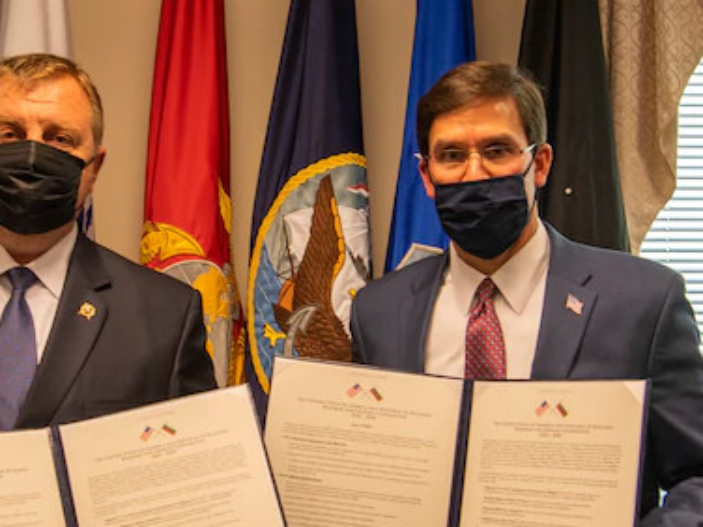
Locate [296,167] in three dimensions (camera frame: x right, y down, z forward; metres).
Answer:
(-0.16, -0.28, 2.92)

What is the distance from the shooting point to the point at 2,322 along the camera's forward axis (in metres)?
1.84

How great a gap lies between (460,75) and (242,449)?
0.87m

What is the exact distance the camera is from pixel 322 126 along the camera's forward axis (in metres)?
2.91

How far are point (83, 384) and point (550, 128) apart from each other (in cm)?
164

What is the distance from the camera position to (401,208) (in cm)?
292

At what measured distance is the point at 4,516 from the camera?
1.55 meters

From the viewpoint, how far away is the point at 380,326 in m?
2.00

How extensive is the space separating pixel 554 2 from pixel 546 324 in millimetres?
1396

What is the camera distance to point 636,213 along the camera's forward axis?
304 cm

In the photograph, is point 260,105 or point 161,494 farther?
point 260,105

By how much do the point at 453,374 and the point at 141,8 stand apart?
180 cm

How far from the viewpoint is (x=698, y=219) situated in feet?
10.9

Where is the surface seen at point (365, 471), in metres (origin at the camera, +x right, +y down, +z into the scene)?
(0.02, 0.37, 1.74)

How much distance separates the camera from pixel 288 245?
287 centimetres

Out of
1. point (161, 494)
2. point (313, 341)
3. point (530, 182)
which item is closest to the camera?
point (161, 494)

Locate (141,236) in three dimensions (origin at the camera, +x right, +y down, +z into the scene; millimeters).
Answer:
(-664, -86, 3103)

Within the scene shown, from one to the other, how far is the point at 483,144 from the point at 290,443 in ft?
2.27

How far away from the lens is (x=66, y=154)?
73.5 inches

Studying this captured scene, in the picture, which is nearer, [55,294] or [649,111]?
[55,294]

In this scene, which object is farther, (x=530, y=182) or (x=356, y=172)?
(x=356, y=172)

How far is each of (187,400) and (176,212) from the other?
1.34 meters

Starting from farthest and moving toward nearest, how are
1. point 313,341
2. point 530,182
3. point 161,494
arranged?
point 313,341, point 530,182, point 161,494
